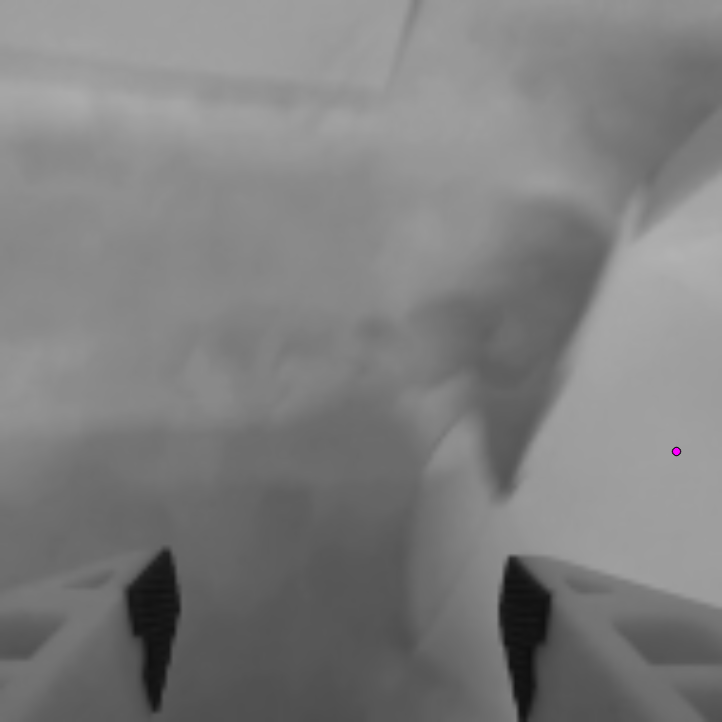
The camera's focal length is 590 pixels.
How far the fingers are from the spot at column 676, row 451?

Approx. 11 cm

